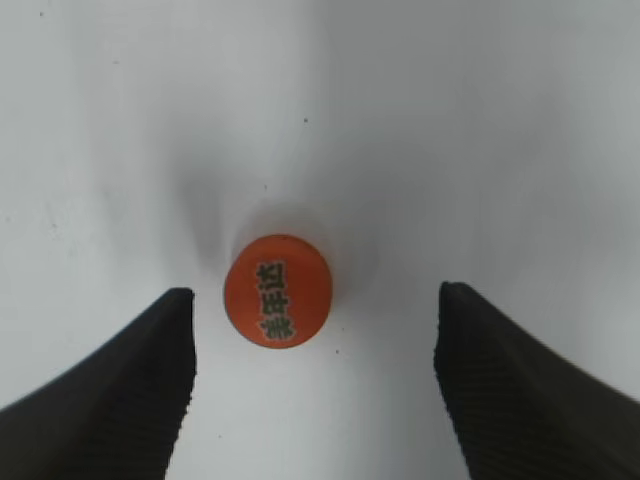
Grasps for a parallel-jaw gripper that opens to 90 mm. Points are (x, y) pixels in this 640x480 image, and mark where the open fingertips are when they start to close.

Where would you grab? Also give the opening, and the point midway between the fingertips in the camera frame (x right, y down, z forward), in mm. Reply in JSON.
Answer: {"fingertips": [[194, 250], [367, 322]], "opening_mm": 50, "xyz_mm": [-11, 17, 131]}

